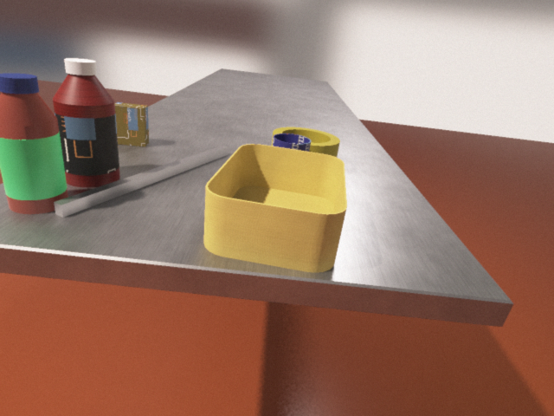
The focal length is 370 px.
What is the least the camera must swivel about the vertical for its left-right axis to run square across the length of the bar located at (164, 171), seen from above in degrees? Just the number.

24

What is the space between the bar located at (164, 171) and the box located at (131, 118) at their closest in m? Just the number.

0.10

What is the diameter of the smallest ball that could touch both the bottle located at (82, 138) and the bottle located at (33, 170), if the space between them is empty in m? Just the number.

0.02

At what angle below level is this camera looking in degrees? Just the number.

25

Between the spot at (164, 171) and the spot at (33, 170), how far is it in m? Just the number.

0.15

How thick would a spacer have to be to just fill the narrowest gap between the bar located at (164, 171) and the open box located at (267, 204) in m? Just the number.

0.09

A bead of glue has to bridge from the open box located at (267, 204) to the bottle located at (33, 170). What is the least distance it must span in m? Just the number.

0.16

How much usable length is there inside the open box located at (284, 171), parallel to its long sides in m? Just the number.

0.17

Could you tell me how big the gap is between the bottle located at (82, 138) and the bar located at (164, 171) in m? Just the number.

0.02

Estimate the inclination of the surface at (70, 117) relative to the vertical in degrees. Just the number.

1

